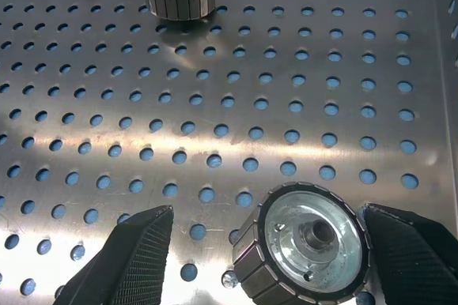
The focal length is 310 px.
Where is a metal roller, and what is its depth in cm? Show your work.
Position in the image: (304, 248)
Endpoints: (236, 274), (360, 225)
Apparent size = √((360 − 236)² + (274 − 225)²) = 133 px
Actual size ≈ 4.2 cm
Depth = focal length × actual size ÷ apparent size = 310 × 4.2 ÷ 133 = 9.8 cm
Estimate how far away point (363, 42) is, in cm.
15.6
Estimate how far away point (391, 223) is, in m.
0.09
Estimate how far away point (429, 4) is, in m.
0.16
